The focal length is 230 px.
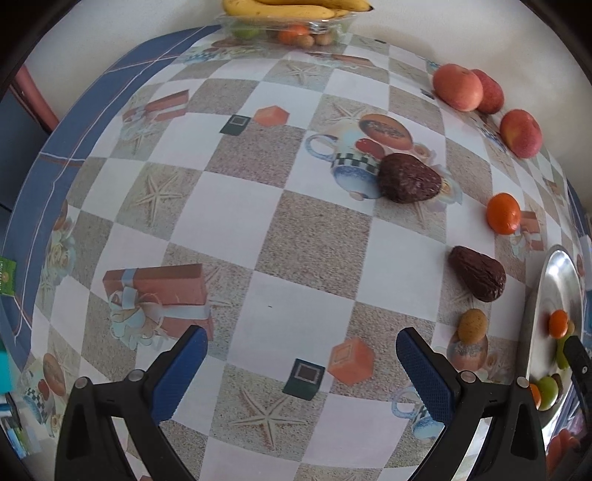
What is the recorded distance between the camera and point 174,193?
0.15m

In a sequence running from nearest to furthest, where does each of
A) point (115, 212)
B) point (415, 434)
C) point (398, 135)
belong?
1. point (415, 434)
2. point (115, 212)
3. point (398, 135)

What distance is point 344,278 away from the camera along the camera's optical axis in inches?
5.60

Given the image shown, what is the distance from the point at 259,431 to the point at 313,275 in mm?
111

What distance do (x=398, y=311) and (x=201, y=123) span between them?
0.733 feet

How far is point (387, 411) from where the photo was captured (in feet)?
0.40

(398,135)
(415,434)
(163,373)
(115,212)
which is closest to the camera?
(163,373)

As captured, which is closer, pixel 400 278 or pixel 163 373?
pixel 163 373

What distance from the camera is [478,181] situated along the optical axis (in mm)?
168

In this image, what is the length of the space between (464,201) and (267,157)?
0.582 ft

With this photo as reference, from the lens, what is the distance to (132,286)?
0.13 meters

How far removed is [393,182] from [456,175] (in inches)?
3.86

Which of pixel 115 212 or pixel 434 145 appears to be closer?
pixel 115 212

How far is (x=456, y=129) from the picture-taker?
180 millimetres

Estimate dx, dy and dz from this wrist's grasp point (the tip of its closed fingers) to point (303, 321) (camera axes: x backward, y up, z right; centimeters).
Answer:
(-0.4, -0.2, 0.3)

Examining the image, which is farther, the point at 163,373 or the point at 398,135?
the point at 398,135

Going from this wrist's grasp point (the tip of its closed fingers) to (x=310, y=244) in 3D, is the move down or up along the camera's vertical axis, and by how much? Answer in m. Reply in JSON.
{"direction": "up", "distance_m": 0.045}

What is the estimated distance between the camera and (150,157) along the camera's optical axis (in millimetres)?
156

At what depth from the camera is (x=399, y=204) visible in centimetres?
15.8

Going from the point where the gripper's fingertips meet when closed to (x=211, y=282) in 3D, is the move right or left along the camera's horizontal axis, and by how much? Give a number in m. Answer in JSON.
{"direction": "left", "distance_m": 0.056}

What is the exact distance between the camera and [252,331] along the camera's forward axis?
13.1 cm

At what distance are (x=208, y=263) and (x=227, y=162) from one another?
0.259ft

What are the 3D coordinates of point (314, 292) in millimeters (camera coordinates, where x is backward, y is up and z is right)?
(-139, -20, 9)

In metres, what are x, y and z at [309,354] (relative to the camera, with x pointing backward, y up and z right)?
(-0.130, -0.057, 0.006)

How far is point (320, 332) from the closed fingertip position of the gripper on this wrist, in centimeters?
1.6

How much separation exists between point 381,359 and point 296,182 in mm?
134

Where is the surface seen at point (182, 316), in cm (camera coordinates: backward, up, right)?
(-13.0, -3.6, -7.5)
